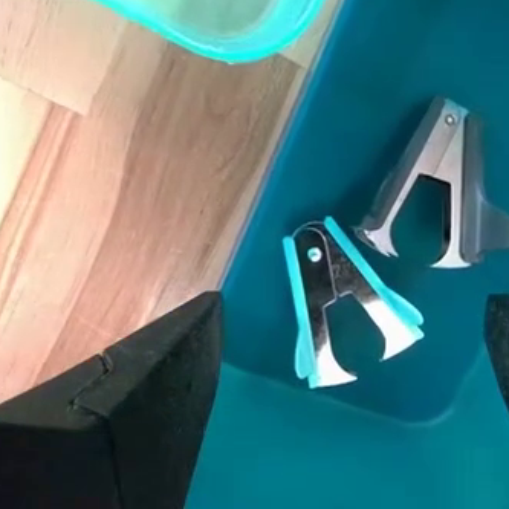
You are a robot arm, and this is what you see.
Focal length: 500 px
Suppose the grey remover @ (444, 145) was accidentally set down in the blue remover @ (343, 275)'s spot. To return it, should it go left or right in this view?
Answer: right
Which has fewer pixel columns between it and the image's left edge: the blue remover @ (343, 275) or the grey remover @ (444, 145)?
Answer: the blue remover
